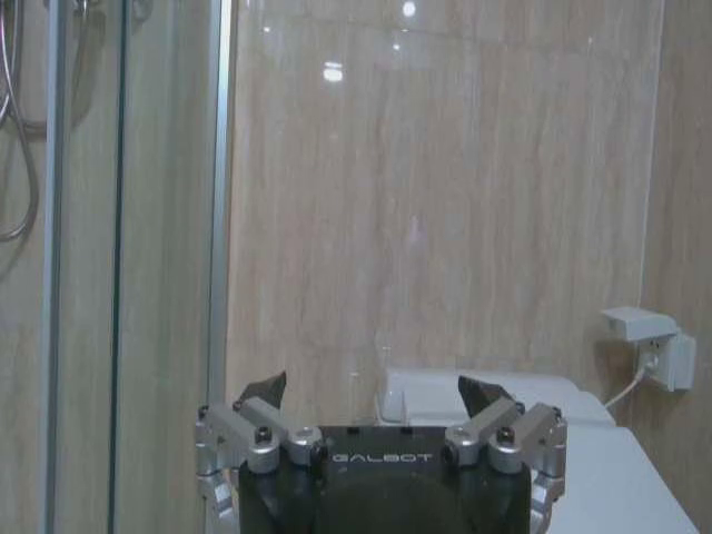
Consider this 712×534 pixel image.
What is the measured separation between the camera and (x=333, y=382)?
87.2 cm

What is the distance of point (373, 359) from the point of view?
0.884 metres

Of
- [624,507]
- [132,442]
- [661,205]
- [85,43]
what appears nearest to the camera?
[624,507]

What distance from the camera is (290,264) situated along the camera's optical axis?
875 mm

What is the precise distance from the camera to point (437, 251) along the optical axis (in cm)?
90.4

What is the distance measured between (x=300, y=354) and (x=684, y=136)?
1.035 meters

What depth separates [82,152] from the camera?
83.6cm

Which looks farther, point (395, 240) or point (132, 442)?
point (395, 240)

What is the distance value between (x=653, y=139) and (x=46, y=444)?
1333mm

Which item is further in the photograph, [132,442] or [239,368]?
[239,368]

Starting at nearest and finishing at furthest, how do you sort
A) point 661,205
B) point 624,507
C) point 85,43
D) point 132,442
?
point 624,507 → point 132,442 → point 85,43 → point 661,205

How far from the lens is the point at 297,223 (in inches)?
34.62

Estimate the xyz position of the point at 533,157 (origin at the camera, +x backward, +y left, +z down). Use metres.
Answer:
(-0.926, -0.453, -0.218)

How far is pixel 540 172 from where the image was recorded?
3.038ft

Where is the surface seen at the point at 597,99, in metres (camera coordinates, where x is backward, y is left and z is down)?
(-0.944, -0.634, -0.337)

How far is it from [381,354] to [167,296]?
477 millimetres

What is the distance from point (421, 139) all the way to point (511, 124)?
9.40 inches

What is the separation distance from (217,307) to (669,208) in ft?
3.776

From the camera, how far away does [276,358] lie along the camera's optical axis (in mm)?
864

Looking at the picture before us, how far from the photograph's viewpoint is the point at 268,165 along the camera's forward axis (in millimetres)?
877

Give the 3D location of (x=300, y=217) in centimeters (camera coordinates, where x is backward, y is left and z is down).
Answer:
(-88.1, 13.6, -9.7)

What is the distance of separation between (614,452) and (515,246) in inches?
17.71
